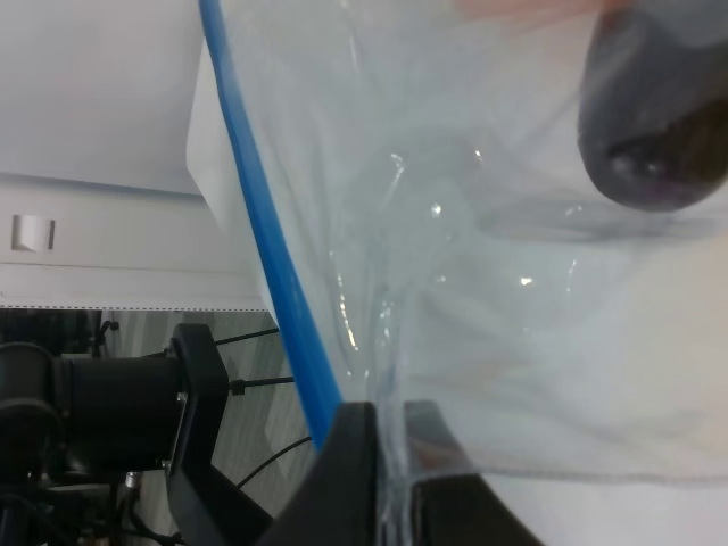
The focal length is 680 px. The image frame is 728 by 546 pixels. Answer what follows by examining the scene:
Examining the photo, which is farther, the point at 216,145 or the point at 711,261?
the point at 216,145

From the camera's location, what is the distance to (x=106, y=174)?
884 mm

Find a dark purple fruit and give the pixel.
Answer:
(654,126)

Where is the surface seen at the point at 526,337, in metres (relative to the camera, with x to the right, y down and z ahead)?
(0.073, 0.027, 0.305)

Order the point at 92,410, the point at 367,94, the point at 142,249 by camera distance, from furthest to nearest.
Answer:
the point at 142,249
the point at 92,410
the point at 367,94

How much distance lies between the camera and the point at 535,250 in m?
0.313

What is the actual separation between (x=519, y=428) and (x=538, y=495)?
0.093 ft

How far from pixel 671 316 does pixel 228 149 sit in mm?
548

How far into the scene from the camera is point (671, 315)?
25.7 cm

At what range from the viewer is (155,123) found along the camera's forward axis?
857 mm

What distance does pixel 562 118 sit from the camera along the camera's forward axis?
307 mm

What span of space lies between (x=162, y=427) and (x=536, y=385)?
1.163 feet

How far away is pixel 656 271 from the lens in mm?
266

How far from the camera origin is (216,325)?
232.1 centimetres

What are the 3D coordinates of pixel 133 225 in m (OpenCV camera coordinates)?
(-0.492, -0.111, 1.486)

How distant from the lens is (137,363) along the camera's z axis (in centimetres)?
56.6

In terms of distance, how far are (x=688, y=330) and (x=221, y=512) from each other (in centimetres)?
40.8

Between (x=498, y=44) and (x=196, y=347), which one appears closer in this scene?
(x=498, y=44)
